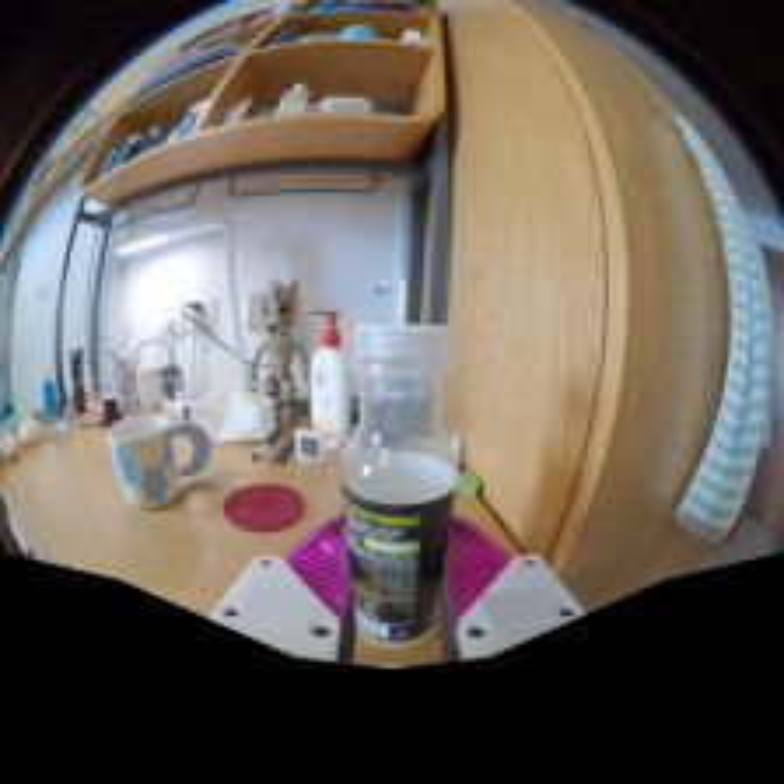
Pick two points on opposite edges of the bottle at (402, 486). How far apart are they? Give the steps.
Actual span ~ 3.6 cm
Edges: (344, 486), (453, 486)
Span in pixels = 453 - 344 = 109 px
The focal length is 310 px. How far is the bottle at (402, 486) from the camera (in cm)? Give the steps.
Distance = focal length * actual span / span in pixels = 310 * 3.6 / 109 = 10.2 cm
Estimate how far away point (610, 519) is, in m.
0.181
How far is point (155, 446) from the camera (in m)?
0.229
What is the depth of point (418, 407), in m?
0.098
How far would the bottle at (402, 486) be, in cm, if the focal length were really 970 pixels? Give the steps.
Distance = focal length * actual span / span in pixels = 970 * 3.6 / 109 = 32.0 cm
